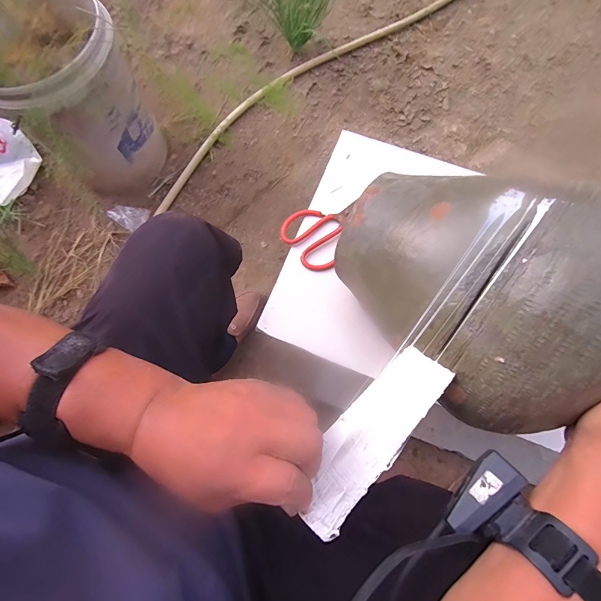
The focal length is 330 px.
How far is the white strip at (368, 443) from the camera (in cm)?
26.2
